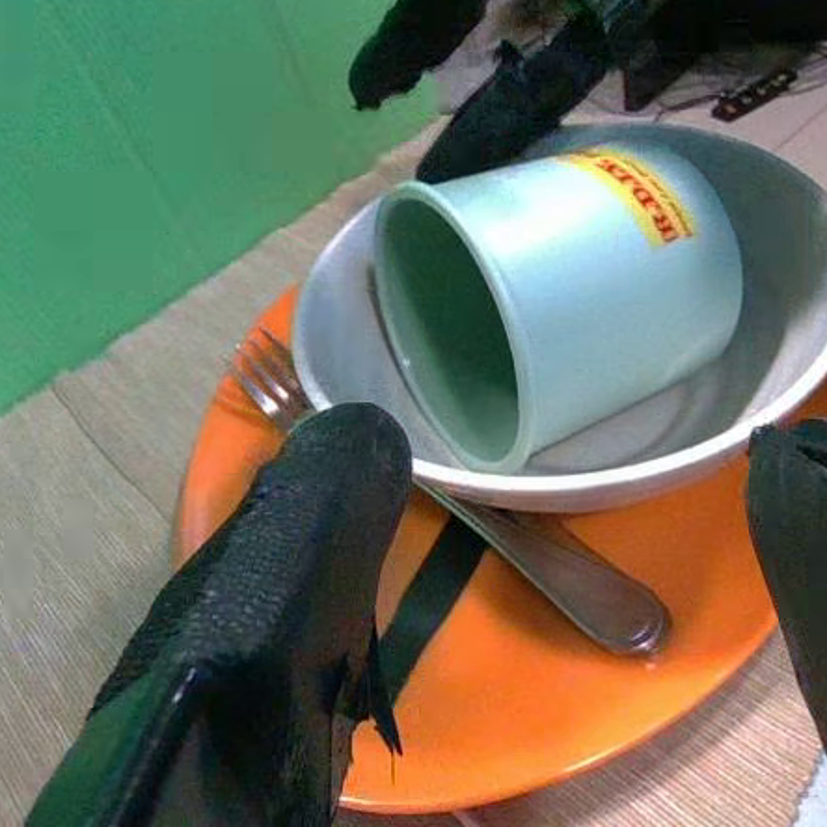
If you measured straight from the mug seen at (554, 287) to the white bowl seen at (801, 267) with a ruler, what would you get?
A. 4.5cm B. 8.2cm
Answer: B. 8.2cm
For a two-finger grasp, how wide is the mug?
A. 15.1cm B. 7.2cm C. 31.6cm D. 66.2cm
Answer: B. 7.2cm
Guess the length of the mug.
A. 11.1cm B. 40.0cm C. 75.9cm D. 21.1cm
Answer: A. 11.1cm
